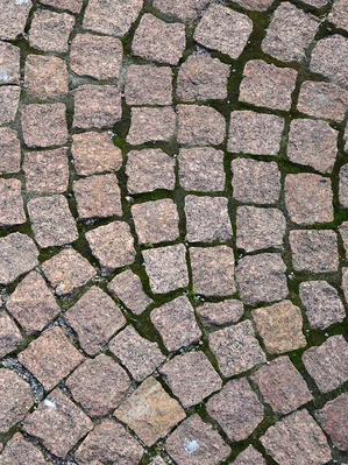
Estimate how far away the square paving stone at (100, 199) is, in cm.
388.7
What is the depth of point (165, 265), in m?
3.785
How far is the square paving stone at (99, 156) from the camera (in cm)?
396.5
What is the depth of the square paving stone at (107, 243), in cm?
381.4
